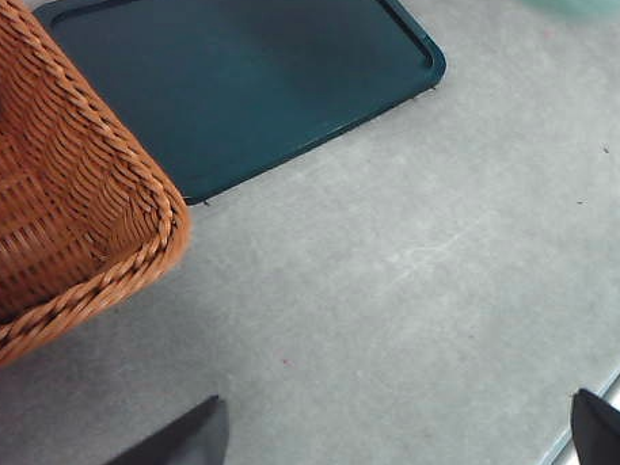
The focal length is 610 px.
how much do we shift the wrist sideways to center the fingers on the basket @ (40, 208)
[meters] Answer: Left by 0.195m
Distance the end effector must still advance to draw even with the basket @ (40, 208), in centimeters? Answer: ~21.5cm
